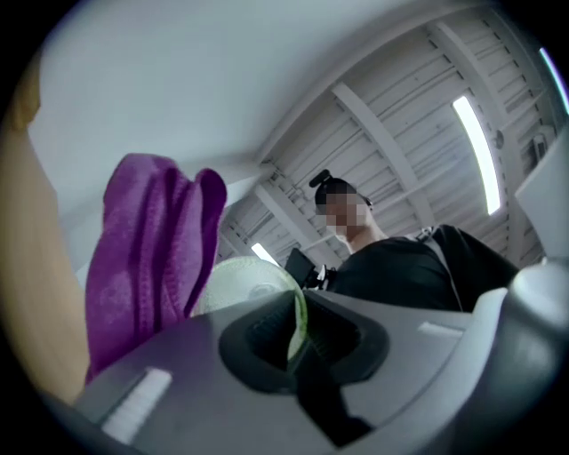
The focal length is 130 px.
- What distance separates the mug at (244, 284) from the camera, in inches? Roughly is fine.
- 5 inches.
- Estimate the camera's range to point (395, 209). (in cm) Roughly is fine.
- 140 centimeters.
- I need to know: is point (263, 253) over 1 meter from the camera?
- Yes.
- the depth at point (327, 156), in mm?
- 1457 millimeters.
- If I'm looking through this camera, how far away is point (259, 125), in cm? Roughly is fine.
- 102 centimeters.
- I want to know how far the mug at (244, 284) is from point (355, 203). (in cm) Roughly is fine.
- 36 centimeters.
